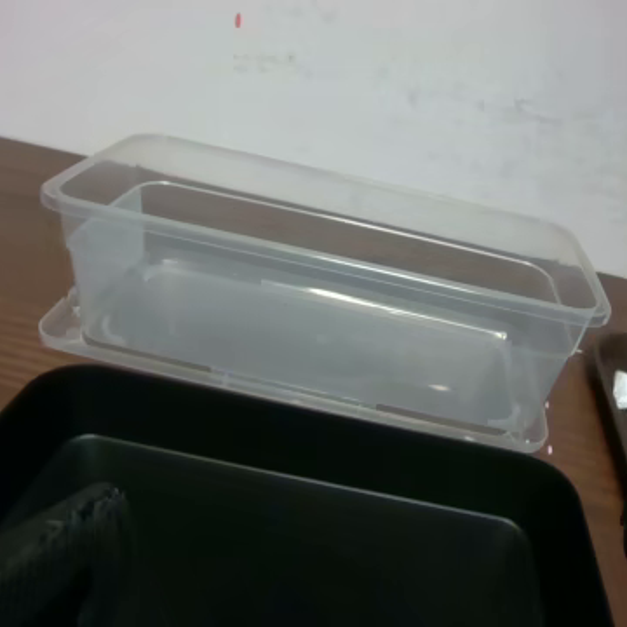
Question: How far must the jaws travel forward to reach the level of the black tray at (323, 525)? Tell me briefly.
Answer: 13.3 centimeters.

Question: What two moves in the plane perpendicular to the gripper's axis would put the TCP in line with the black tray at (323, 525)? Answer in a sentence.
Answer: The gripper should go 2.6 centimeters left and 14.3 centimeters down.

